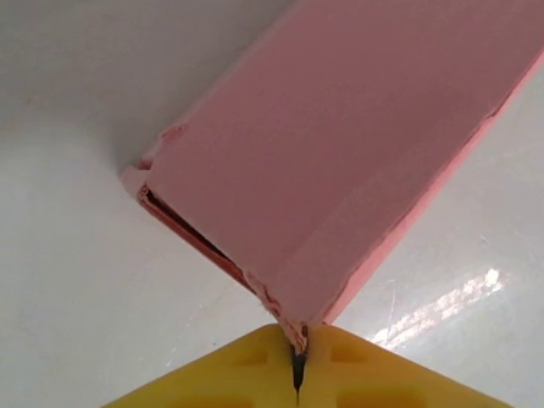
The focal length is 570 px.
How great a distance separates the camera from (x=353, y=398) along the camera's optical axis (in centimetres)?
7.3

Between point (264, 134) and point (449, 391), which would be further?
point (264, 134)

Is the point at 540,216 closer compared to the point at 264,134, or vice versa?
the point at 264,134

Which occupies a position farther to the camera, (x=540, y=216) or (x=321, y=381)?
(x=540, y=216)

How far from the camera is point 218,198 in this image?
0.090 meters

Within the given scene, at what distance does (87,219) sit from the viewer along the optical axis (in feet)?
0.609

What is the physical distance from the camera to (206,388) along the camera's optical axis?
0.074m

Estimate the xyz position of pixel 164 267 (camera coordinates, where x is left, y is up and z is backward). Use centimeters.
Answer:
(3.6, -2.1, -19.4)

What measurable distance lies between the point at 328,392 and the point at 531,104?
200mm

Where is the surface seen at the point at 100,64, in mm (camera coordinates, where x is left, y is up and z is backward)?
(56, 45, -182)

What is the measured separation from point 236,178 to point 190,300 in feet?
0.376

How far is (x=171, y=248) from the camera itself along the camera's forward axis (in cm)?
19.4

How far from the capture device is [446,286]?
226mm

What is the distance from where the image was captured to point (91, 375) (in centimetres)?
19.1

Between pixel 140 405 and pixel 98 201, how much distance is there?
0.126 metres

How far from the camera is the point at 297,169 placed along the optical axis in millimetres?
91
